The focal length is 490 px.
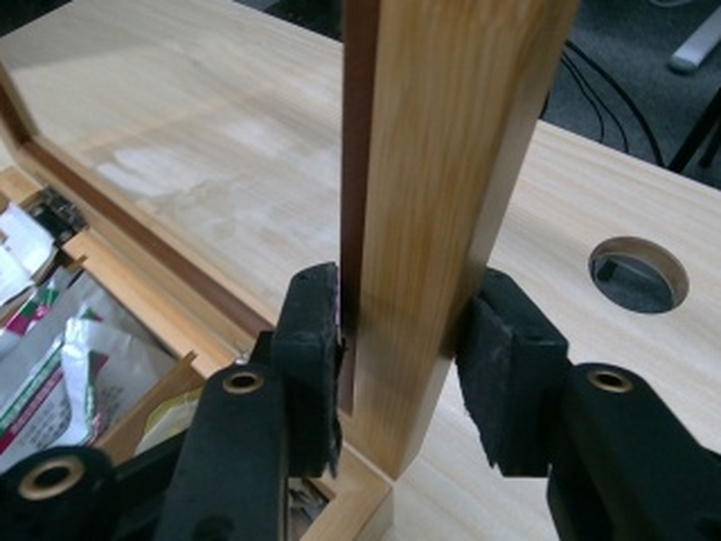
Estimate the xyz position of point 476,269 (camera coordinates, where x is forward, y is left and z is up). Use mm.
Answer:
(82, -19, 0)

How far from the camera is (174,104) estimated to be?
14.58 inches

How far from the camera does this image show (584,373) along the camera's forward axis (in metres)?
0.071

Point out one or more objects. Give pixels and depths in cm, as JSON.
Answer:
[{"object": "tea box lid", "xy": [440, 213], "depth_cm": 6.9}]

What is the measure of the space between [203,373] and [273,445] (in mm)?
117

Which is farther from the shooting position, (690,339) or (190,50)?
(190,50)

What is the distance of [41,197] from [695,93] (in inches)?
59.96

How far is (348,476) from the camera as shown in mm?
145

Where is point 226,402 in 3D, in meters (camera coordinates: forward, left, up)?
(0.064, 0.018, -0.017)

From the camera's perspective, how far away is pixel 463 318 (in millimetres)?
91

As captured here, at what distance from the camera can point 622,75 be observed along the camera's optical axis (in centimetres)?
133.7

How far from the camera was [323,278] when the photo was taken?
94 mm

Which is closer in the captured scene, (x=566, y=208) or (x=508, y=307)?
(x=508, y=307)

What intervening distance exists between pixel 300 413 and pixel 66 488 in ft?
0.102

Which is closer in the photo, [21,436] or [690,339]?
[21,436]

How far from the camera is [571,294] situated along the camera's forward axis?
26.0cm

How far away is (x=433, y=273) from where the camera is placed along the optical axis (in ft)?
0.250

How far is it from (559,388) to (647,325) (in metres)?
0.209
